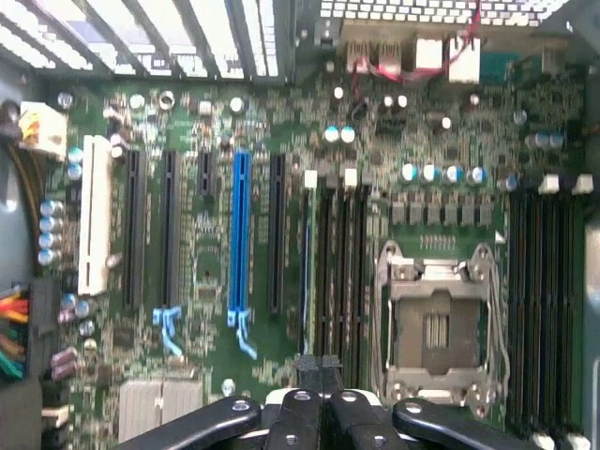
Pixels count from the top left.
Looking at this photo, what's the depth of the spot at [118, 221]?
21.7 cm
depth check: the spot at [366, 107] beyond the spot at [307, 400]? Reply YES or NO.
YES
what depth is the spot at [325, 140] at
21.5 cm
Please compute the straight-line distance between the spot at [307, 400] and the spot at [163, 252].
14.4 cm
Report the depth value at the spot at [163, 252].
21.2 cm
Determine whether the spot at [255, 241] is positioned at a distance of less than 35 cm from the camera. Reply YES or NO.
YES
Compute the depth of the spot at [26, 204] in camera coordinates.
21.0 cm
